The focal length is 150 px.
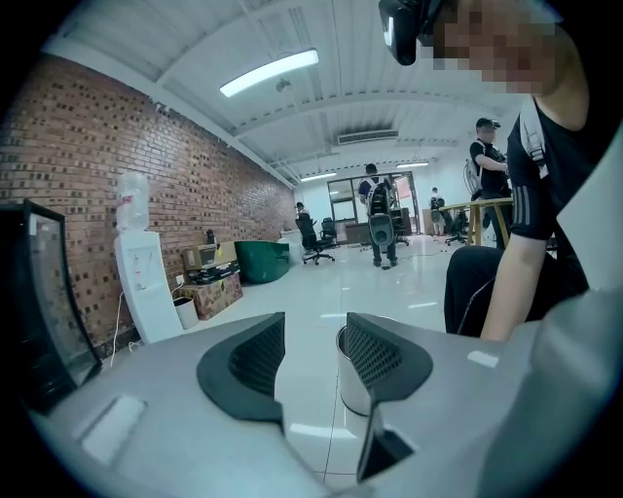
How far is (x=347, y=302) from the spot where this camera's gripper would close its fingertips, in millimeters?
1257

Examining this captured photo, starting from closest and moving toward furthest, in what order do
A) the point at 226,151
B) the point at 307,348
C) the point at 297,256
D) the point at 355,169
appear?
1. the point at 307,348
2. the point at 226,151
3. the point at 297,256
4. the point at 355,169

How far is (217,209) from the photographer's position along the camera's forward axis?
188.6 cm

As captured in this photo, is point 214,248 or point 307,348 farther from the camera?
point 214,248

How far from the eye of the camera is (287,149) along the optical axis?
316.7cm

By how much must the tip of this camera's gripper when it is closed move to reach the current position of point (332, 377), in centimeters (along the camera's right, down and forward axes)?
(7.6, 56.4, 42.2)

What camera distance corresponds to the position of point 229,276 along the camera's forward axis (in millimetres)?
1507

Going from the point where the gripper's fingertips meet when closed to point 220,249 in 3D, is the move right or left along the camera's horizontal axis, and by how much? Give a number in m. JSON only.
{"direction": "left", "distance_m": 1.057}

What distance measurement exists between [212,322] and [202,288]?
1.064 feet

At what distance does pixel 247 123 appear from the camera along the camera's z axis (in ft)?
7.10

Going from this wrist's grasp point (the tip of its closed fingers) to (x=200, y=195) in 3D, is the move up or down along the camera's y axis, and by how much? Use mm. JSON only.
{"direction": "up", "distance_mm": 694}

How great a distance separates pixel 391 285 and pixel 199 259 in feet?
6.51

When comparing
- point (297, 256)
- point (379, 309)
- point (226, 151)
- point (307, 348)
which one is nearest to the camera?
point (307, 348)

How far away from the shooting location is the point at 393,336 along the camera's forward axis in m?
0.06

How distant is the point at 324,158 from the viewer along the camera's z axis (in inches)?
145.99

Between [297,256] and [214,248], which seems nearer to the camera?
[214,248]

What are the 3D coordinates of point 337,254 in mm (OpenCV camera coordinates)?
(608, 272, 3810)

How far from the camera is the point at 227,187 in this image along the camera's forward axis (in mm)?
2098

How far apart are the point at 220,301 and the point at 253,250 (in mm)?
804

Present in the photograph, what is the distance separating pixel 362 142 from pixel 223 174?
2.98 meters

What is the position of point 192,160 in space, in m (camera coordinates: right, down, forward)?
(-1.579, -1.079, 1.422)

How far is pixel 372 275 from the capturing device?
183.0cm

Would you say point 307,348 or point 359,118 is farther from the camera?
point 359,118

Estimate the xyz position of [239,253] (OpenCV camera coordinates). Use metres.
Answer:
(-1.031, 0.131, 1.910)

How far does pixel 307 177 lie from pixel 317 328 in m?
4.78

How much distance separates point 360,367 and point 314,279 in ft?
6.53

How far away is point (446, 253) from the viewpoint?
2142 millimetres
